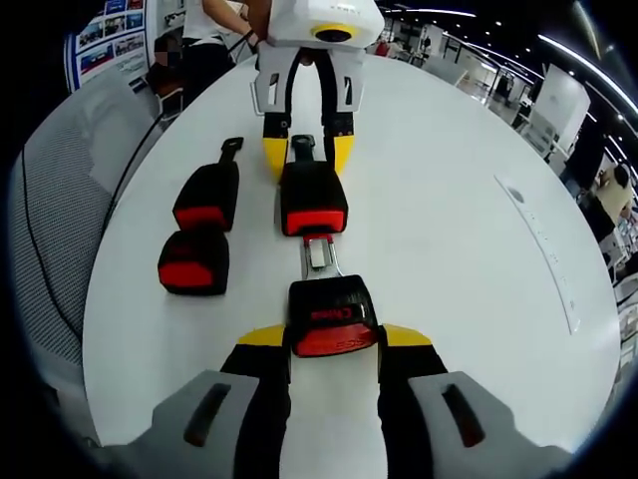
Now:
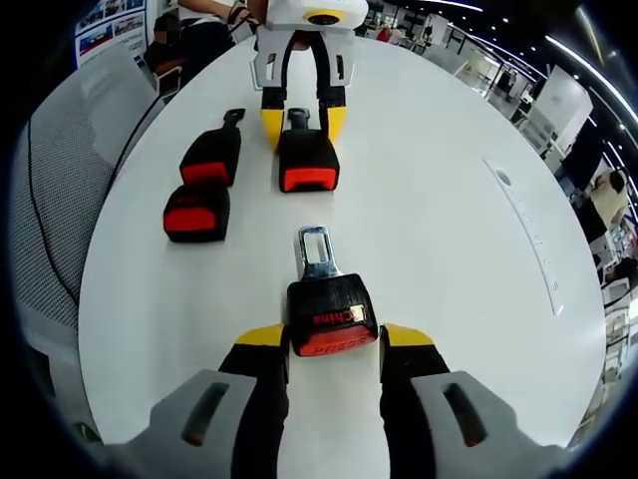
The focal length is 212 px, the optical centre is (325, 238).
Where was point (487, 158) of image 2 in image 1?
[499, 175]
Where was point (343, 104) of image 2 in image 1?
[350, 132]
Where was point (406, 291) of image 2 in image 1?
hidden
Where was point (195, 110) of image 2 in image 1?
[194, 138]
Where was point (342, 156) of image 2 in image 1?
[348, 191]
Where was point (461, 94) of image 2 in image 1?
[466, 106]
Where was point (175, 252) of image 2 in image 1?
[175, 304]
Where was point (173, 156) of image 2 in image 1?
[170, 190]
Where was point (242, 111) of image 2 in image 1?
[241, 140]
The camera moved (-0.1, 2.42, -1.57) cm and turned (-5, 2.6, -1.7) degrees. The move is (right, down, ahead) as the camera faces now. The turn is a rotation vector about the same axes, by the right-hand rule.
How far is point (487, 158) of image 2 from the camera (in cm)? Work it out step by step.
In image 1: (499, 175)
Lens distortion: too large to triangulate
Estimated depth ≈ 30.7 cm
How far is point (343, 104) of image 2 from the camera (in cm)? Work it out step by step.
In image 1: (350, 132)
Lens distortion: too large to triangulate
Estimated depth ≈ 18.9 cm
